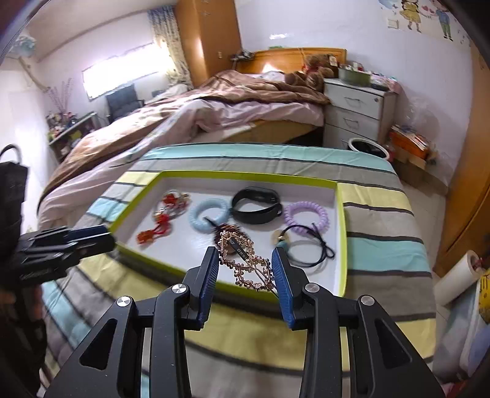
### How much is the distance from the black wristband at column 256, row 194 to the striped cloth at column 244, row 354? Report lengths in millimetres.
Around 190 millimeters

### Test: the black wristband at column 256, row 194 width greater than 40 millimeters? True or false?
True

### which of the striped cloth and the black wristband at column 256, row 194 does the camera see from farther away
The black wristband

